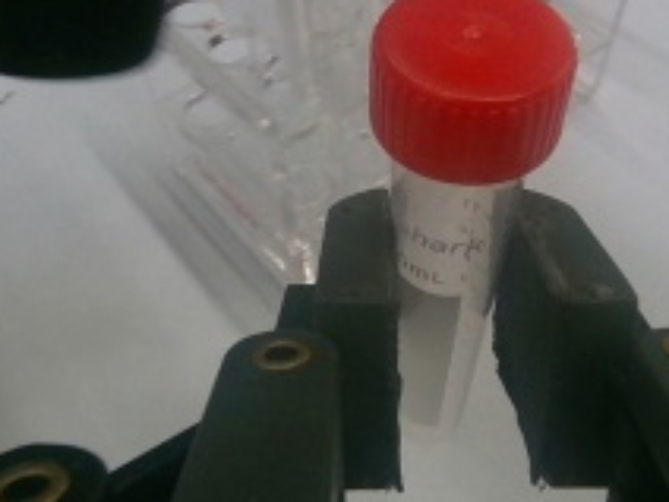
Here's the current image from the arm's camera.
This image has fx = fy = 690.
Of the two, the red-capped tube at <465, 162> and the point at <26, 288>, the one nearest the camera is the red-capped tube at <465, 162>.
From the lens, the point at <440, 61> is about 6.3 centimeters away.
The distance separating the point at <26, 288> and the red-capped tube at <465, 162> is roughly 20.5 centimeters.
The 3D distance between the point at <370, 225> and the point at <20, 241> comes to 19.4 centimeters.
The point at <77, 336> is at a depth of 22.4 centimeters.
Seen from the camera, of the point at <481, 475> and the point at <370, 225> the further one is the point at <481, 475>.
